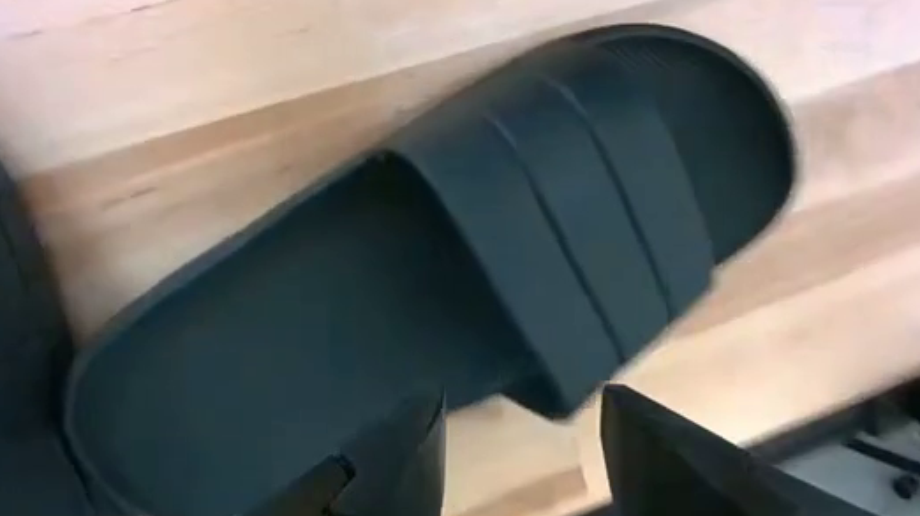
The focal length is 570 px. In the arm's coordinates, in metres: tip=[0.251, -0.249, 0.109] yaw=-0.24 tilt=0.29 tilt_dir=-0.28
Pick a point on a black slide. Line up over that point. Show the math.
Black slide: at (623, 206)
Going straight down, the gripper lands at: (420, 265)
Gap right in the picture ≈ 0.055 m
Gap up in the picture ≈ 0.025 m
Picture right, in the arm's axes = (cos(yaw), sin(yaw)) = (cos(-0.24), sin(-0.24)) = (0.971, -0.238)
Picture up, in the arm's axes = (-sin(yaw), cos(yaw)) = (0.238, 0.971)
Move = gap right · picture right + gap up · picture up = 0.055 · (0.971, -0.238) + 0.025 · (0.238, 0.971) = (0.059, 0.011) m
Target = tip + move = (0.251, -0.249) + (0.059, 0.011) = (0.310, -0.238) m
Distance to move = √(0.059² + 0.011²) = 0.060 m
Lined up before moving (within 0.02 m)? 0.060 ≥ 0.02, so no
